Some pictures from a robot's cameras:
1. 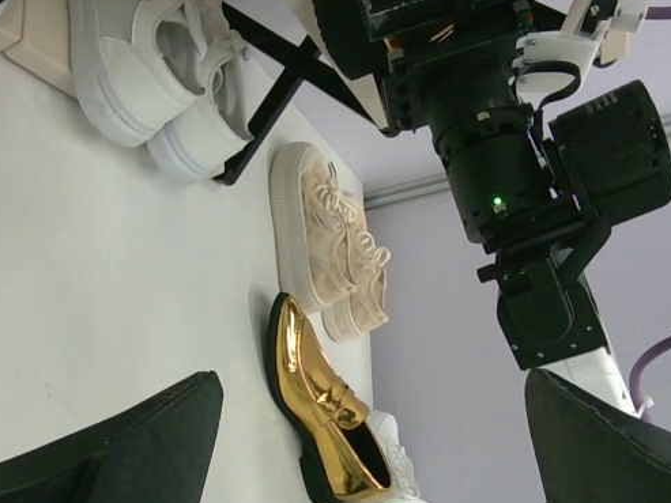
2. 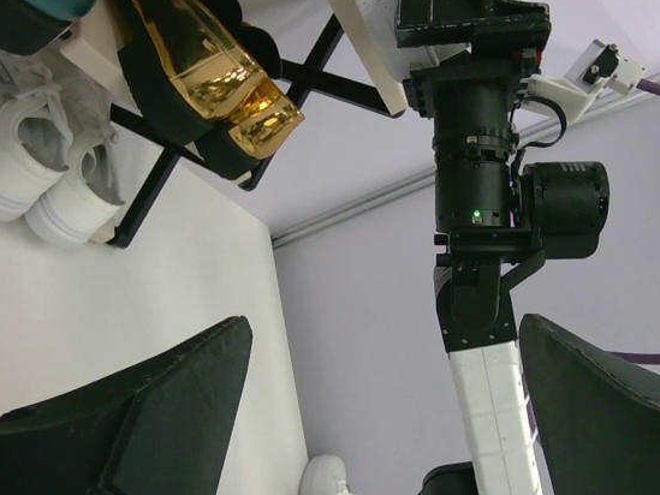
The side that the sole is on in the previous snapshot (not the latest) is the left.
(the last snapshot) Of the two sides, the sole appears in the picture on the left.
